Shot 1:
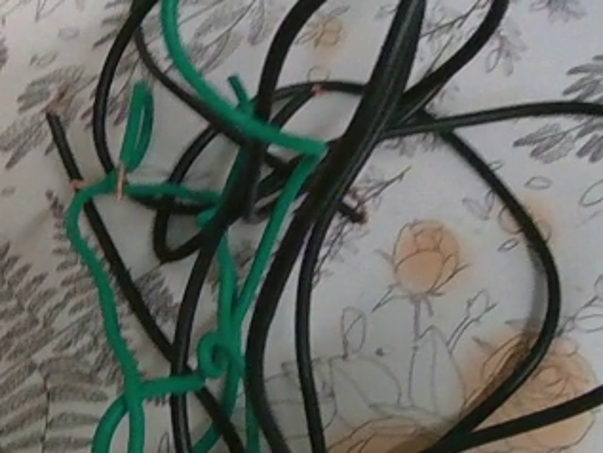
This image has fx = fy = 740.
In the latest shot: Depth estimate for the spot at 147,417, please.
16.8 cm.
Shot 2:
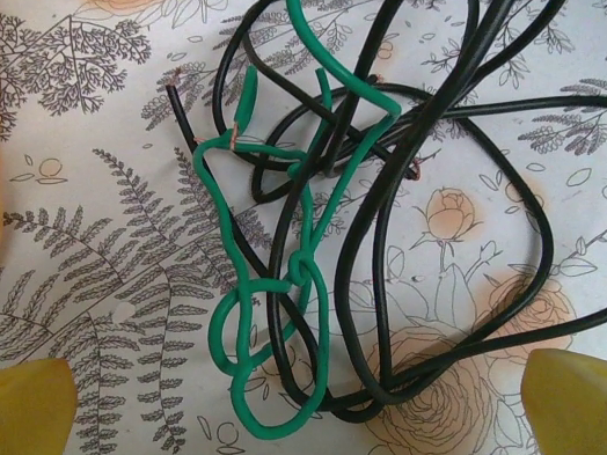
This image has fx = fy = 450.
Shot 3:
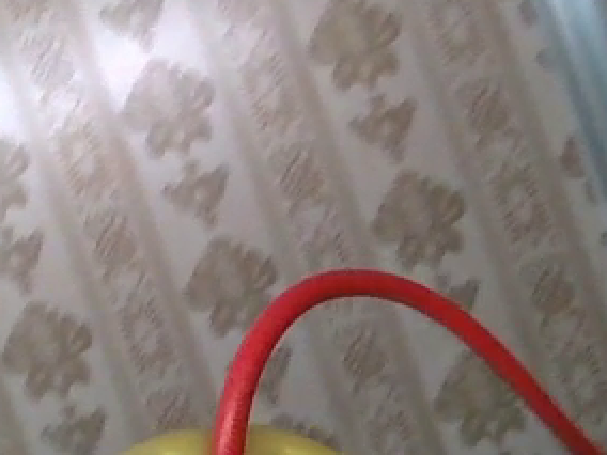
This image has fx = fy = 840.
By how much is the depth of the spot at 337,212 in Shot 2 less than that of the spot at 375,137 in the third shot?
45.1 cm.
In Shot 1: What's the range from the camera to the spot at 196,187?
18.7 cm.
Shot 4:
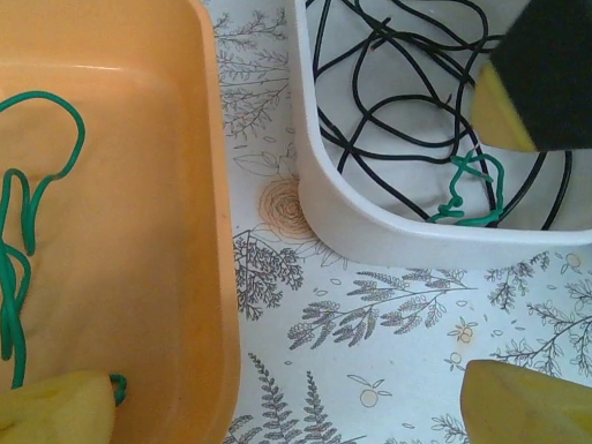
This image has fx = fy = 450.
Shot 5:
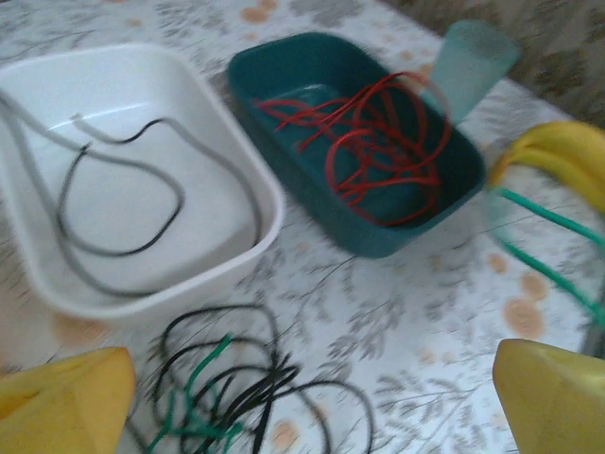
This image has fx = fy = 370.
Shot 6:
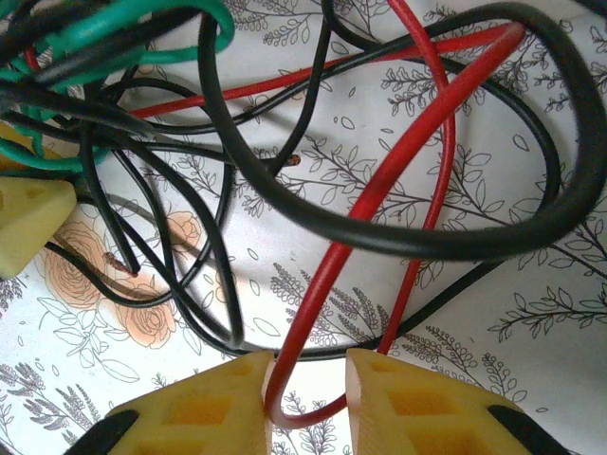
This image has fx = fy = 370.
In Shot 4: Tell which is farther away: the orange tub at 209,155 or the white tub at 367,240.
The white tub.
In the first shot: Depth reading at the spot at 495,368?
17.4 cm.
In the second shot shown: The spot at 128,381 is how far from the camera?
12.9 cm.
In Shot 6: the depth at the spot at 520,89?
10.1 cm.
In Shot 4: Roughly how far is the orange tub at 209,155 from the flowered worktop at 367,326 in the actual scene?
11.5 cm.
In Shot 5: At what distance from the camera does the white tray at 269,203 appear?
28.1 cm.
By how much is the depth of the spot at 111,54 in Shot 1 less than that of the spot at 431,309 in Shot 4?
4.3 cm.
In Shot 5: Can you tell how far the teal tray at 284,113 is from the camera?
40.7 cm.
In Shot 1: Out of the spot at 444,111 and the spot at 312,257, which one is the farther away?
The spot at 444,111.
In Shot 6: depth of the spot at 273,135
12.6 cm.
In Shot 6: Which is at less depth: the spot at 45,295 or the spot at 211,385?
The spot at 211,385.
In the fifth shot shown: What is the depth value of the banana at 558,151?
40.8 cm.
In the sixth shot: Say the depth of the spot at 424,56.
10.3 cm.
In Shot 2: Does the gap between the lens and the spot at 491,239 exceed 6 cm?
Yes.
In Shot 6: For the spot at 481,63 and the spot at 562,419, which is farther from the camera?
The spot at 562,419.
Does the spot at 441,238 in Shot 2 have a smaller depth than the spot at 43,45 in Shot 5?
Yes.
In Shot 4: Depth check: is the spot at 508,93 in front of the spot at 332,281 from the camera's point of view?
Yes.
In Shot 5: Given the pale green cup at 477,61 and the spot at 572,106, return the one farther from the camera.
The spot at 572,106.
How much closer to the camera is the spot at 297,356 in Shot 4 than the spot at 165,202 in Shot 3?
38.2 cm.
